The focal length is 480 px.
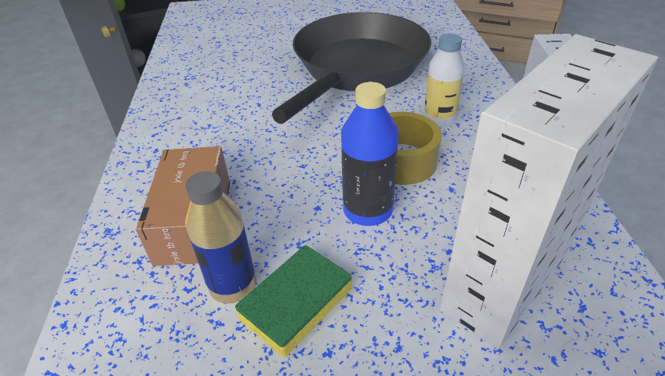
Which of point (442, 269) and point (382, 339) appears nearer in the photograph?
point (382, 339)

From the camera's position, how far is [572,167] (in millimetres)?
296

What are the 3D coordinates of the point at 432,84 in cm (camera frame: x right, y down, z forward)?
(14.1, -14.5, 67.2)

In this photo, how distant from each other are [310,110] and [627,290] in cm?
48.7

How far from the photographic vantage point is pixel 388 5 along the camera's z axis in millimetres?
1052

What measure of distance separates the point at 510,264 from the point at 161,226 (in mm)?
338

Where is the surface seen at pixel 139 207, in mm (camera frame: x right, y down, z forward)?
(-245, 24, 605)

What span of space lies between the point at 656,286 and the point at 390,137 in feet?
1.029

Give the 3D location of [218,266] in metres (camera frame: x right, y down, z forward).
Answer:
(-0.108, 0.075, 0.453)

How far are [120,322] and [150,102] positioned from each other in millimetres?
423

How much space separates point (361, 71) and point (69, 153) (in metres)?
1.505

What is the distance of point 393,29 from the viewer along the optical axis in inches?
35.58

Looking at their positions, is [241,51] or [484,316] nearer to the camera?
[484,316]

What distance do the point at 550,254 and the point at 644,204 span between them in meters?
1.420

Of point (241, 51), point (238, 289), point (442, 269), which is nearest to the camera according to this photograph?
point (238, 289)

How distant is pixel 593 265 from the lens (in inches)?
20.20

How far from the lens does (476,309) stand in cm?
43.6

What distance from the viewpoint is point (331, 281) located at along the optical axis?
480mm

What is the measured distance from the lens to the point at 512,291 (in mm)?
390

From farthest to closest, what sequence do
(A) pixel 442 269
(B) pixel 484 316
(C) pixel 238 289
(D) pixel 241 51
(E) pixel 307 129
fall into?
1. (D) pixel 241 51
2. (E) pixel 307 129
3. (A) pixel 442 269
4. (C) pixel 238 289
5. (B) pixel 484 316

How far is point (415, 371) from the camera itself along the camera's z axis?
17.05 inches

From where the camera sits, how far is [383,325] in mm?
469

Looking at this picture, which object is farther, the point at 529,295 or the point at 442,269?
the point at 442,269
